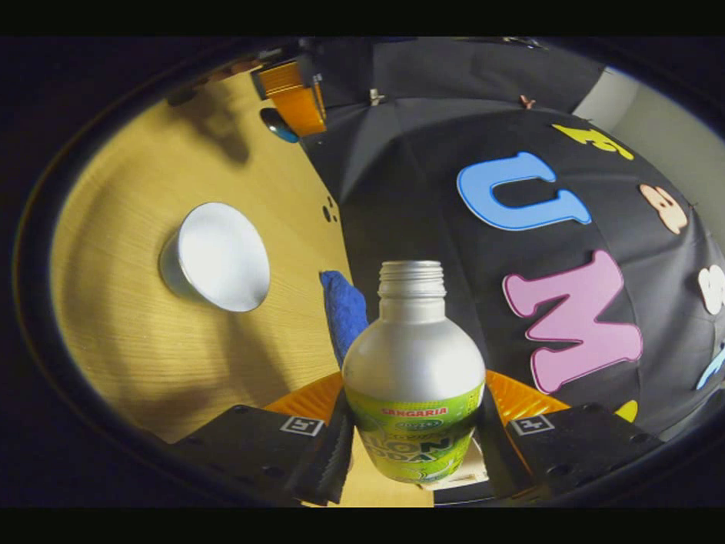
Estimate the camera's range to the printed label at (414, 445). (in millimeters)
around 82 mm
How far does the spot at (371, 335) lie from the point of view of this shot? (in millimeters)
around 98 mm
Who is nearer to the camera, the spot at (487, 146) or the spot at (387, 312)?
the spot at (387, 312)
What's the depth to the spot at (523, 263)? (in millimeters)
around 445 mm
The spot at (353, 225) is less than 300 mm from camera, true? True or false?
false
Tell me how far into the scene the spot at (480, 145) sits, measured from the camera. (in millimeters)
around 505 mm
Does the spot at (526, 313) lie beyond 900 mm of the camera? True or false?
false
